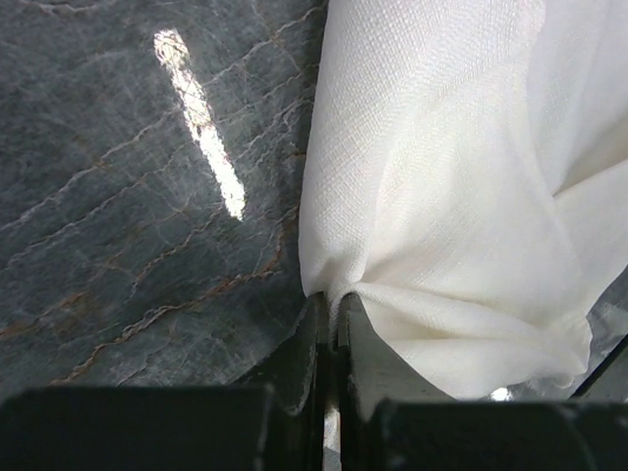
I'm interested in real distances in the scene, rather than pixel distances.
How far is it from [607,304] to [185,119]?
0.349 meters

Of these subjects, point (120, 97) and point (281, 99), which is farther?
point (281, 99)

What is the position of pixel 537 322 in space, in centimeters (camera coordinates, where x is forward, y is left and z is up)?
(23.1, -11.6, -4.5)

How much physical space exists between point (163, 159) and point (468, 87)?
0.096 metres

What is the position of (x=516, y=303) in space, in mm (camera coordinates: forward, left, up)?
(215, -97, -32)

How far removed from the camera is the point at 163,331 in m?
0.126

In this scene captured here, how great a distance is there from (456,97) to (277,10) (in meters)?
0.065

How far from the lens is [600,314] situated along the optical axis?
0.336 metres

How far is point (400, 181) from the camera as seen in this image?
146mm

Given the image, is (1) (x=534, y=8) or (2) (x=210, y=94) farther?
(1) (x=534, y=8)

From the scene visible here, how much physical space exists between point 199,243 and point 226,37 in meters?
0.050

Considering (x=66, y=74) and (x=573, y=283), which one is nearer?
(x=66, y=74)

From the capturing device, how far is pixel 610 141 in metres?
0.216

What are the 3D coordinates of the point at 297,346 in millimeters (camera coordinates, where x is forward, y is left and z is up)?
(98, 3, -24)

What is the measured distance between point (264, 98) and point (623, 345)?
0.435 meters

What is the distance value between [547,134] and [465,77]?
0.066 metres

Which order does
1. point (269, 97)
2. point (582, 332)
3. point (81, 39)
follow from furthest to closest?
point (582, 332), point (269, 97), point (81, 39)

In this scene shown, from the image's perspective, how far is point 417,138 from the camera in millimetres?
143

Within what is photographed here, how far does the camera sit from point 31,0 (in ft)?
0.279

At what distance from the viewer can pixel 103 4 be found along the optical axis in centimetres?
9.1

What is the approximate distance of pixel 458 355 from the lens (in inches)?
6.99

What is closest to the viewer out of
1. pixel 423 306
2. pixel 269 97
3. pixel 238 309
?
pixel 269 97

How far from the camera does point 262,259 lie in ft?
0.444
